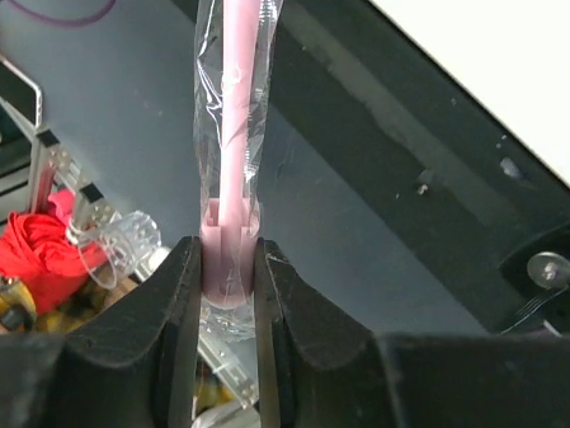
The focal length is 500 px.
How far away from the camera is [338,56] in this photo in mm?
409

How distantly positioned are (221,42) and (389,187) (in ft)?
1.131

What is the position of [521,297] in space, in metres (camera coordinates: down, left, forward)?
(0.064, -0.181, 0.406)

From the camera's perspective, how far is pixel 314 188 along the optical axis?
19.45 inches

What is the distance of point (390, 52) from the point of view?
0.380 metres

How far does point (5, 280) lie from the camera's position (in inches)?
36.27

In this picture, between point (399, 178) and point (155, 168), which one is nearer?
point (399, 178)

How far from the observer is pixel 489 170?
0.380 m

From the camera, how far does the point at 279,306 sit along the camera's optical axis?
3.57 inches

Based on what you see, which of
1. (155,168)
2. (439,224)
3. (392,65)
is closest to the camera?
(392,65)

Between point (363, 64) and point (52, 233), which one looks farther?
point (52, 233)

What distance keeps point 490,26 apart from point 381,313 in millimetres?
293

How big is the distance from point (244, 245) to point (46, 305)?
975 millimetres

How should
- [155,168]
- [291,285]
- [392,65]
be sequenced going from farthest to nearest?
[155,168] → [392,65] → [291,285]

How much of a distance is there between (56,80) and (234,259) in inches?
26.85

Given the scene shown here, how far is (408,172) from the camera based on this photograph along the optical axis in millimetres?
421

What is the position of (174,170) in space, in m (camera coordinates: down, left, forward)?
(-0.055, 0.139, 0.619)

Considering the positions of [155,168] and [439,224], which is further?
[155,168]

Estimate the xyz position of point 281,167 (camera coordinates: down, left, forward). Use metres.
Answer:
(-0.048, 0.004, 0.508)

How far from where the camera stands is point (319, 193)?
493mm

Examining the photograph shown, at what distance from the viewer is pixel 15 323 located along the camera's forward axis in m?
0.844

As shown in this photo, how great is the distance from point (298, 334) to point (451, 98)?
13.11 inches

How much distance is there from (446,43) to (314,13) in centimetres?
11.1
